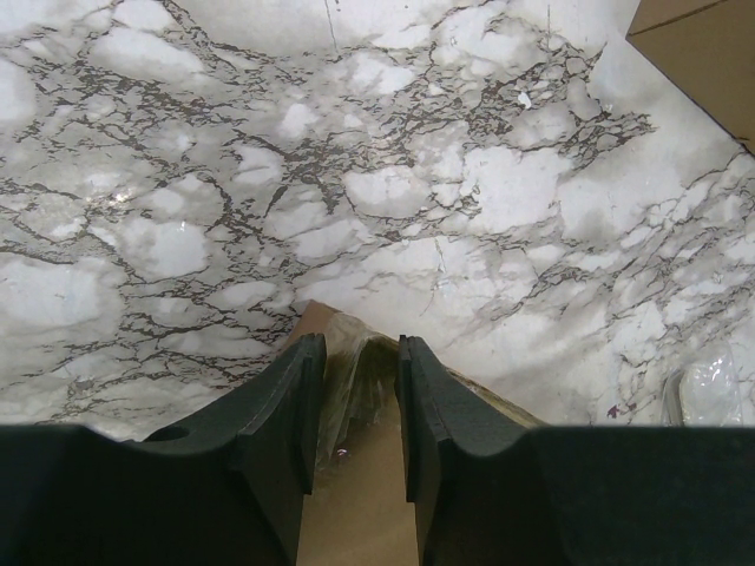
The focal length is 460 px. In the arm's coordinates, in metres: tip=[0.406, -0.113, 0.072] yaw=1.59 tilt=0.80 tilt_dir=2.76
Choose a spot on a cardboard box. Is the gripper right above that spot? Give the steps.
Cardboard box: pixel (698, 41)
Going straight down, the gripper lands at: (324, 319)
Error right in the picture ≈ 0.180 m
Error up in the picture ≈ 0.126 m
Picture right, in the arm's axes = (cos(yaw), sin(yaw)) = (cos(1.59), sin(1.59)) = (-0.019, 1.000)
Picture up, in the arm's axes = (-sin(yaw), cos(yaw)) = (-1.000, -0.019)
Move = error right * picture right + error up * picture up = 0.180 * (-0.019, 1.000) + 0.126 * (-1.000, -0.019) = (-0.129, 0.178) m
Goal = tip + move = (0.406, -0.113) + (-0.129, 0.178) = (0.277, 0.065) m
Distance to move = sqrt((-0.129)^2 + 0.178^2) = 0.220 m
Lined up (within 0.02 m)? 0.220 >= 0.02, so no
